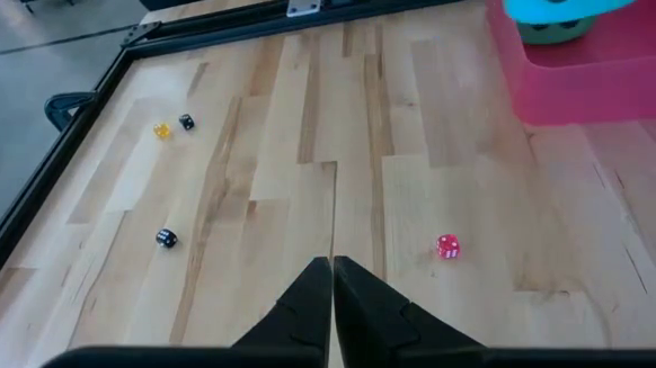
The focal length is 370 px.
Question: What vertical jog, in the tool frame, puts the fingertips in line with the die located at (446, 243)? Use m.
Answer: 0.068 meters down

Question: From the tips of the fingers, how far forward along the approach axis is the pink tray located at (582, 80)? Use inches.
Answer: 8.4 inches

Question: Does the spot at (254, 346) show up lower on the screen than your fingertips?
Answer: yes

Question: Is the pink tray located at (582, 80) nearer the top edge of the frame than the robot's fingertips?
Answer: yes

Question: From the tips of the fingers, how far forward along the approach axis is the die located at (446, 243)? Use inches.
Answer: 6.2 inches

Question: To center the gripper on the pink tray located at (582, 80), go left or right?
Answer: right

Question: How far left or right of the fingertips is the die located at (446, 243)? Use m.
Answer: 0.104 meters right

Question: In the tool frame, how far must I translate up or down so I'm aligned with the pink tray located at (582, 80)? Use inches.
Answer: 2.0 inches up

